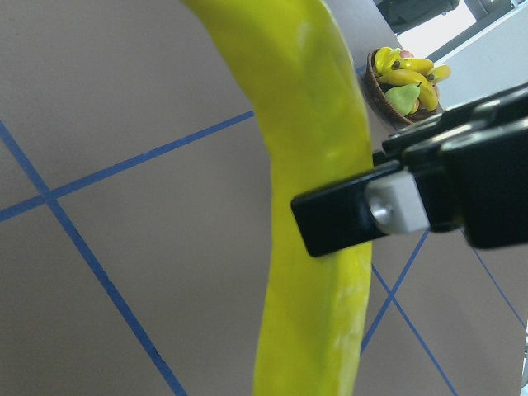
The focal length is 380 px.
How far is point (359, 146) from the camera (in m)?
0.141
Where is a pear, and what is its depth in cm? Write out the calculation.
Position in the image: (402, 96)
Edge pixels: (402, 86), (402, 115)
Size in the image = 115 − 86 = 29 px
Actual size ≈ 6.8 cm
Depth = focal length × actual size ÷ size in the image = 380 × 6.8 ÷ 29 = 89.1 cm
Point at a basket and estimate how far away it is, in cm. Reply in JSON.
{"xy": [376, 90], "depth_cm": 91.5}
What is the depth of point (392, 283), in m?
0.693
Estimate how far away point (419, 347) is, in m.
0.668
